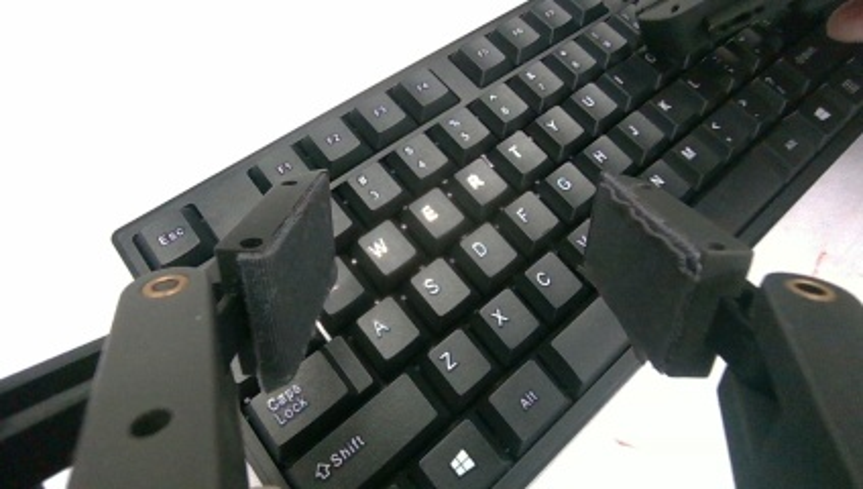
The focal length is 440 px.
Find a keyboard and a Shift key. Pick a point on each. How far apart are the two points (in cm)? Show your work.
Keyboard: at (471, 355), depth: about 12.1 cm
Shift key: at (369, 443), depth: about 11.0 cm
Offset in the image plane: about 3.3 cm
Depth offset = 12.1 - 11.0 = 1.1 cm
Distance = sqrt(offset in the image plane^2 + depth offset^2) = sqrt(3.3^2 + 1.1^2) = 3.5 cm
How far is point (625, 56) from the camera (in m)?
0.178
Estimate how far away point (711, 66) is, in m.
0.174
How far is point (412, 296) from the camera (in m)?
0.128
